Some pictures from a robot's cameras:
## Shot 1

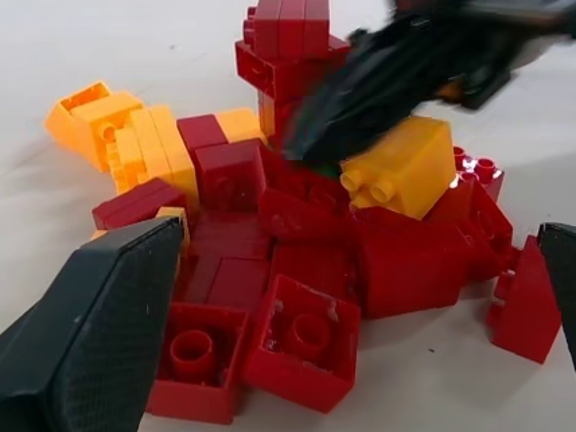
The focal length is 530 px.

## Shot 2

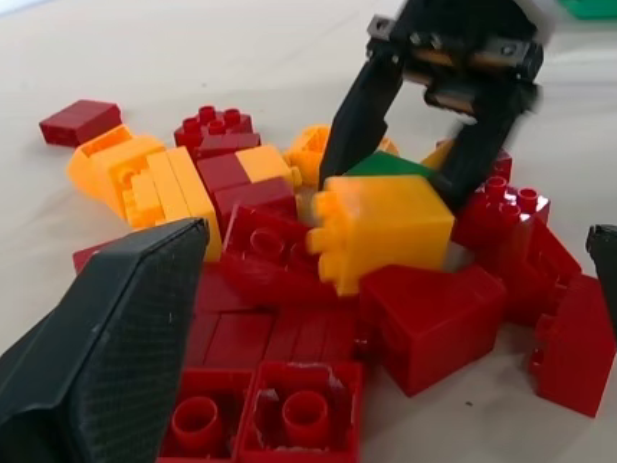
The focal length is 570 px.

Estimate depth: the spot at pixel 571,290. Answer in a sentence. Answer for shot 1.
The camera is 3.5 in from the spot at pixel 571,290.
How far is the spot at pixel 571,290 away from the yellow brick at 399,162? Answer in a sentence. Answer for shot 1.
They're about 3.9 in apart.
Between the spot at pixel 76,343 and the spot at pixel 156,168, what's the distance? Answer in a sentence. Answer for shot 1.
They're about 6.2 in apart.
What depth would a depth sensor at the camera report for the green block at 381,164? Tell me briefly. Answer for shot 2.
About 9.0 in from the camera.
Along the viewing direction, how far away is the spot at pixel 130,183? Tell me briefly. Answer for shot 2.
Maybe 10.5 in.
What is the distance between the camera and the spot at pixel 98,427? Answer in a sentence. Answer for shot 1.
Its depth is about 2.7 in.
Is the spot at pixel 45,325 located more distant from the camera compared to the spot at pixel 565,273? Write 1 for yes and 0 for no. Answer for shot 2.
0
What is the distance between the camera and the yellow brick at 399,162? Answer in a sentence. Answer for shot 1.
The depth is 7.2 in.
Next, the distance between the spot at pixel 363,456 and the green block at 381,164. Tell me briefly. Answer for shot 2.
Close to 4.4 in.
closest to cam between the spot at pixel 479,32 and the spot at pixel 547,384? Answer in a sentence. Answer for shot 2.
The spot at pixel 547,384 is closer to the camera.
